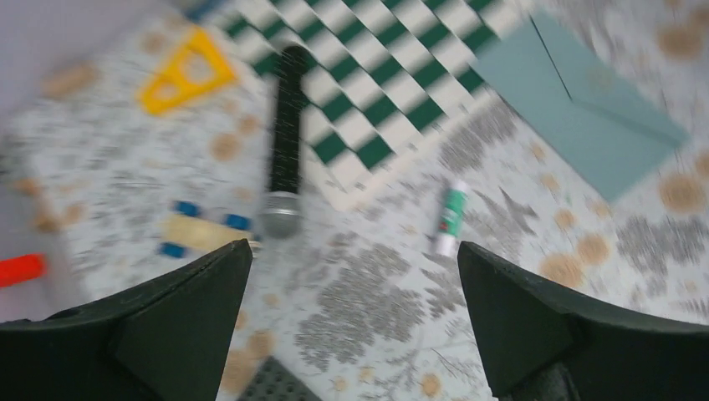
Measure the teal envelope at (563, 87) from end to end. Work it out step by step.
True size ≈ 21.3 cm
Opposite edges: (509, 35), (650, 170)
Size in the image = √((650 − 509)² + (170 − 35)²) = 195 px
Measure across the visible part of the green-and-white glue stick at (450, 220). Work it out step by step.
True size ≈ 8.1 cm
Opposite edges: (443, 254), (459, 180)
Size in the image = √((459 − 443)² + (254 − 180)²) = 76 px
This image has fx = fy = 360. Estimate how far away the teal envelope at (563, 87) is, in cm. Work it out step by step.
Distance = focal length × true size / size in the image = 360 × 21.3 / 195 = 39.3 cm
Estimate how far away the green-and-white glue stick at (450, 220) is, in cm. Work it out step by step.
Distance = focal length × true size / size in the image = 360 × 8.1 / 76 = 38.4 cm
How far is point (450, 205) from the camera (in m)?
0.38
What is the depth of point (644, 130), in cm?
37.8
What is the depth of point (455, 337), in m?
0.37
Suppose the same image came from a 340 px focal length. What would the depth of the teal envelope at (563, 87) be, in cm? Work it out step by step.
Distance = focal length × true size / size in the image = 340 × 21.3 / 195 = 37.1 cm
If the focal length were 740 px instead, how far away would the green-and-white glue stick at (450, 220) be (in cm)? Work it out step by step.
Distance = focal length × true size / size in the image = 740 × 8.1 / 76 = 78.9 cm
